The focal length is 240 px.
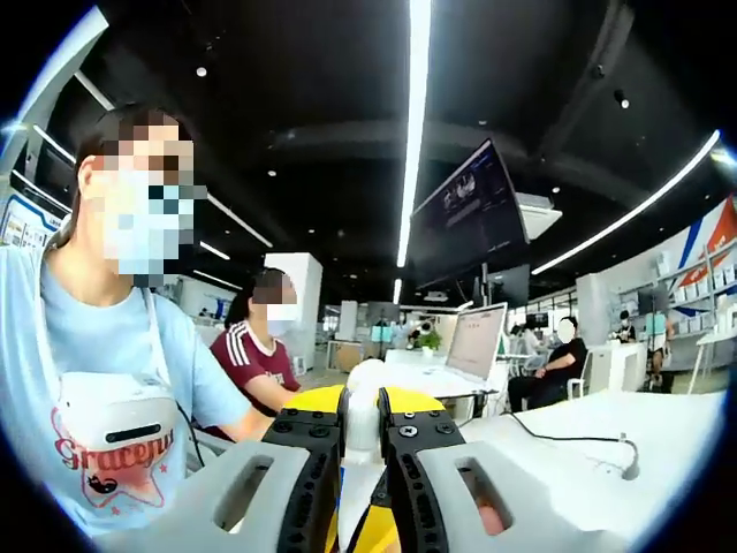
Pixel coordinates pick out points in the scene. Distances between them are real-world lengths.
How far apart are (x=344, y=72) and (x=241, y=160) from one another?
1814 mm

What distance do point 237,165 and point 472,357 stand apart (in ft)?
11.18

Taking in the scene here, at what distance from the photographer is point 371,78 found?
169.0 centimetres

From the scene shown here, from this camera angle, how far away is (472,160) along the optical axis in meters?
0.68

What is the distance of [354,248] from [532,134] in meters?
3.85

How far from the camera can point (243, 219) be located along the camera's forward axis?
3.99 meters

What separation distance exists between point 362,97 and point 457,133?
42.23 inches

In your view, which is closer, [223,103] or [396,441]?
[396,441]

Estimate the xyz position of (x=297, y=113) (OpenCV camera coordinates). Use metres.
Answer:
(-0.715, -1.733, 2.088)

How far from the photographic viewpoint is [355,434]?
9.2 centimetres

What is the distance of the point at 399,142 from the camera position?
7.704ft

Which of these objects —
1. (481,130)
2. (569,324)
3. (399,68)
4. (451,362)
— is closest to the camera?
(451,362)

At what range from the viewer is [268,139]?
240.2cm

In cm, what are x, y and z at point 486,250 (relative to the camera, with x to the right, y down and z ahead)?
(35.3, -7.7, 64.6)

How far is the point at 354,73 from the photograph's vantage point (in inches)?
64.67

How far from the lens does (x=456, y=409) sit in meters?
1.97

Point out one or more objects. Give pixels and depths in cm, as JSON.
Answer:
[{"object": "laptop", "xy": [472, 346], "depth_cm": 71.7}]

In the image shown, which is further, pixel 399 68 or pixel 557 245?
pixel 557 245
